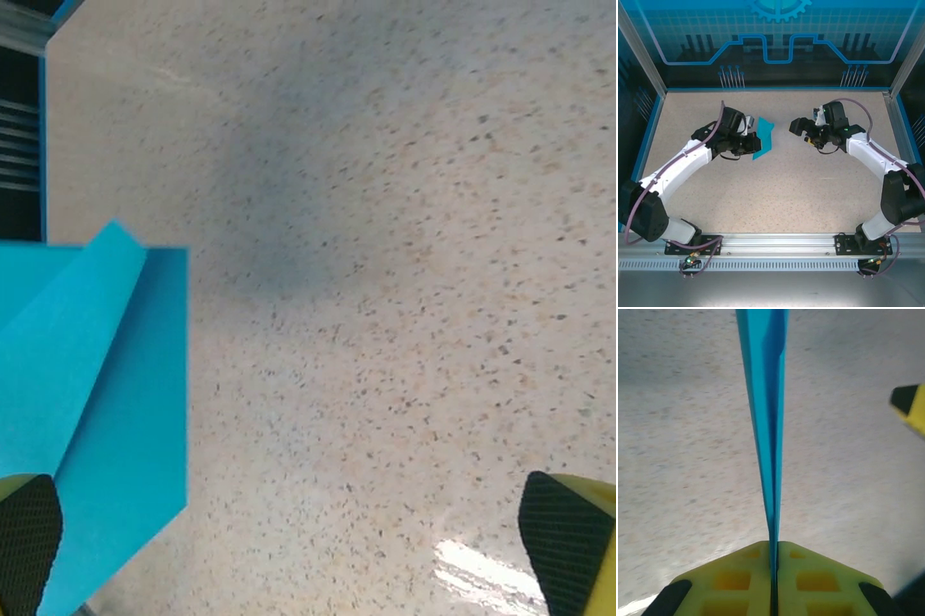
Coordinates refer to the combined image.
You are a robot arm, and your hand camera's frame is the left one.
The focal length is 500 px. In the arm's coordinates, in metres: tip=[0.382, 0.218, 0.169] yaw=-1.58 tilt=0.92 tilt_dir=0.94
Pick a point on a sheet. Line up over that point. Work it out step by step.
Sheet: pixel (37, 411)
Spot straight below the gripper: (578, 401)
Gap right in the image ≈ -0.117 m
Gap up in the image ≈ 0.003 m
Image right, in the arm's axes = (cos(yaw), sin(yaw)) = (cos(-1.58), sin(-1.58)) = (-0.009, -1.000)
Image up, in the arm's axes = (-sin(yaw), cos(yaw)) = (1.000, -0.009)
Move = gap right × image right + gap up × image up = -0.117 × (-0.009, -1.000) + 0.003 × (1.000, -0.009) = (0.004, 0.117) m
Target = tip + move = (0.382, 0.218) + (0.004, 0.117) = (0.386, 0.335) m
Distance to move = √(0.004² + 0.117²) = 0.117 m
Lined up before moving (within 0.02 m)? 0.117 ≥ 0.02, so no
